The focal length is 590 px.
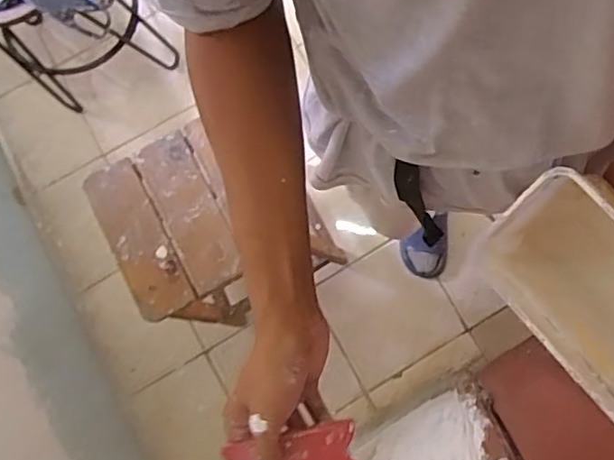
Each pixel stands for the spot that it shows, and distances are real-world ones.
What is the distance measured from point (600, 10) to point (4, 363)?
1.40 m

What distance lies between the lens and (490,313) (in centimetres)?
148.8

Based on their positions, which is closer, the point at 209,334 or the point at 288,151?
the point at 288,151

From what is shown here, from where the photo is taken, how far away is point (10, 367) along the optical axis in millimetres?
1406

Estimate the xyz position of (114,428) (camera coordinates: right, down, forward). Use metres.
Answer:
(-0.425, 0.456, 1.517)

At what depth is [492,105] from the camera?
15.91 inches

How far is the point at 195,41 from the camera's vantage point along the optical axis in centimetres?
47.5

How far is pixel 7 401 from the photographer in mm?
1353

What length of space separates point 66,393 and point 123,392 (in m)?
0.14

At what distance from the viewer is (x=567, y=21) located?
1.009ft

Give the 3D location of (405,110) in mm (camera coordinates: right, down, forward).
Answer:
(77, -92, 439)

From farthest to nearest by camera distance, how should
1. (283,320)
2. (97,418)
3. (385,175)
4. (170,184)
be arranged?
(97,418), (170,184), (385,175), (283,320)

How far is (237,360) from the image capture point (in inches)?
63.79

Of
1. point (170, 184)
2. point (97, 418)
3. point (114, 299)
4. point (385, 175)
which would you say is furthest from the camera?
point (114, 299)

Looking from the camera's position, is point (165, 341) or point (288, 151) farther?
point (165, 341)

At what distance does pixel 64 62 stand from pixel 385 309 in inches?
45.51

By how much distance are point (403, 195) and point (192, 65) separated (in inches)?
8.54

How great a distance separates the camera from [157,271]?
3.638 ft

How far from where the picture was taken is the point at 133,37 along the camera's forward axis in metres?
1.60

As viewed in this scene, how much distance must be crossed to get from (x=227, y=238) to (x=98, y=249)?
0.77m

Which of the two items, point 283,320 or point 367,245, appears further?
point 367,245

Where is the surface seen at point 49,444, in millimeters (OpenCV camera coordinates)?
(-508, 435, 1376)

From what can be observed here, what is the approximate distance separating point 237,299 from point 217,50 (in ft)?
3.40
